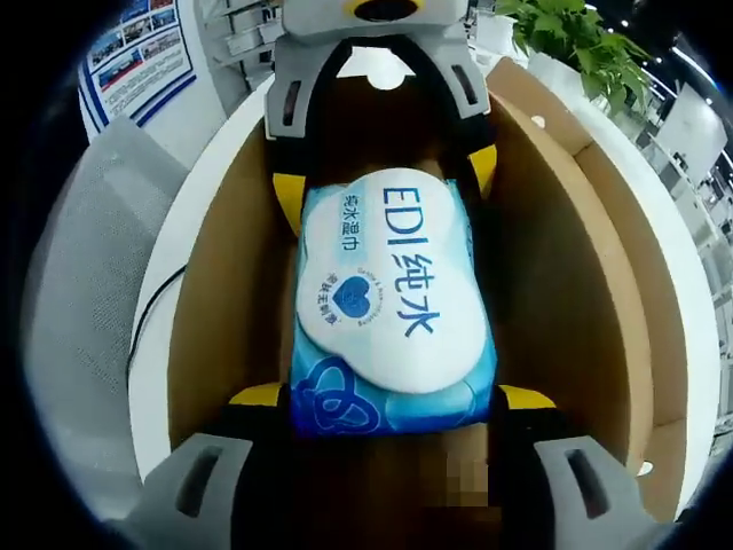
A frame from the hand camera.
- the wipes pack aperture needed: 73 mm
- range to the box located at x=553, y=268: 92 mm
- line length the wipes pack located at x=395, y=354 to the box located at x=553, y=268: 81 mm
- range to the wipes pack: 81 mm
